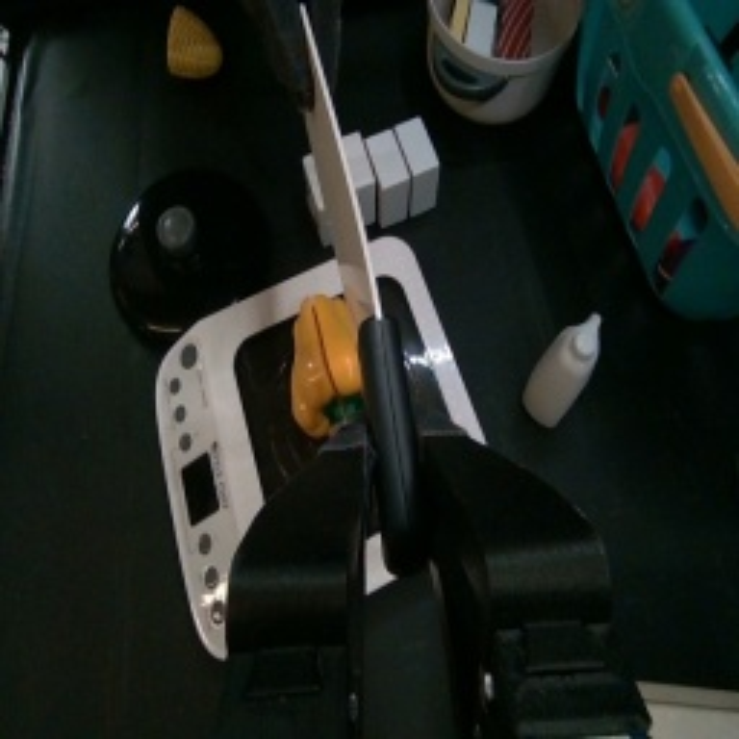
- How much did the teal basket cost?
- The photo can't tell me that.
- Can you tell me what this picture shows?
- A black gripper holds a knife over a toy-like cooktop with a yellow pepper on it, surrounded by a black lid, white blocks, a small white bottle, a white bucket and a teal basket on a dark surface.
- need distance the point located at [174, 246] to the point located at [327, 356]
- 6.2in.
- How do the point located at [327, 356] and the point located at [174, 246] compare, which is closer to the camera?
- The point located at [327, 356].
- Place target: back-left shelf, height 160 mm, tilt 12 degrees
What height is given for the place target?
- The height given is 160 mm.
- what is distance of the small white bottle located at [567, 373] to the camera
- 11.0in.
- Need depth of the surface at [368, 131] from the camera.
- 15.9in.
